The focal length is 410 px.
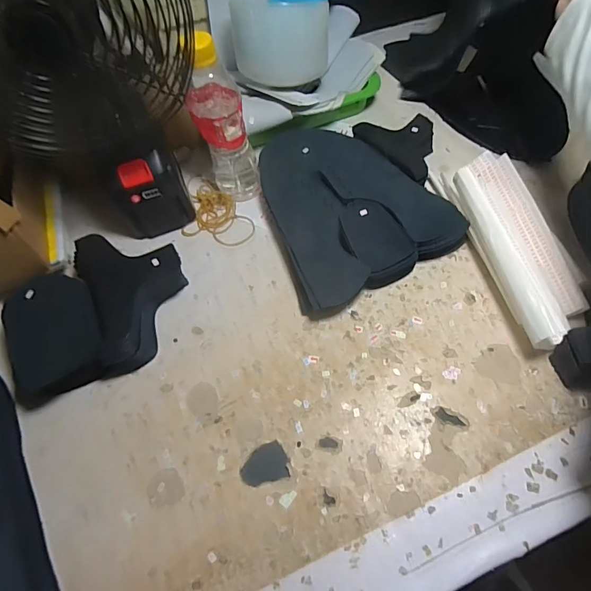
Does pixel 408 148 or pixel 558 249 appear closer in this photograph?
pixel 558 249

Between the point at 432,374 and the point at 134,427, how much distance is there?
0.290m

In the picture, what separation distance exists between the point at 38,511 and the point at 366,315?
1.114 ft

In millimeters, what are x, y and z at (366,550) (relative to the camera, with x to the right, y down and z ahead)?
(59, 205, 329)

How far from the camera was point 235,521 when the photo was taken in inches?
14.05

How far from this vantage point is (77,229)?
1.772ft

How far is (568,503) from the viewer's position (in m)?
0.323

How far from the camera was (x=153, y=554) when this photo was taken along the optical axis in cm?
35.5

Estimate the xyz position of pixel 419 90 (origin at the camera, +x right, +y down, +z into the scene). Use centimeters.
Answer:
(18.2, -29.7, 57.5)

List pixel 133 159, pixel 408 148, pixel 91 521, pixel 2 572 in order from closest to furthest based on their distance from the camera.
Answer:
pixel 2 572, pixel 91 521, pixel 133 159, pixel 408 148

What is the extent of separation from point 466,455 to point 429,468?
0.117 feet

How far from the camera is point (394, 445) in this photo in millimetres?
366

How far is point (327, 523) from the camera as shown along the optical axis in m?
0.344

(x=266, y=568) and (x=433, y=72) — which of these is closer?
(x=266, y=568)

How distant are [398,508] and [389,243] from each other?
25.2cm

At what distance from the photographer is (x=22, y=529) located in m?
0.346

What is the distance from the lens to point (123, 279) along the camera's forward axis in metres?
0.430

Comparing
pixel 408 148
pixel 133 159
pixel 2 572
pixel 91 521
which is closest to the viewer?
pixel 2 572

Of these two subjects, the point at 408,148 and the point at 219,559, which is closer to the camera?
the point at 219,559

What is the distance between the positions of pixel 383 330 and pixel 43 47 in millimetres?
368

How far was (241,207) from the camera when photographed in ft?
1.737

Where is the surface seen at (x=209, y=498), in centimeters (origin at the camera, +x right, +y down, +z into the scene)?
(-7.2, 17.7, 37.0)

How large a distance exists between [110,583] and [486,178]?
0.550 m
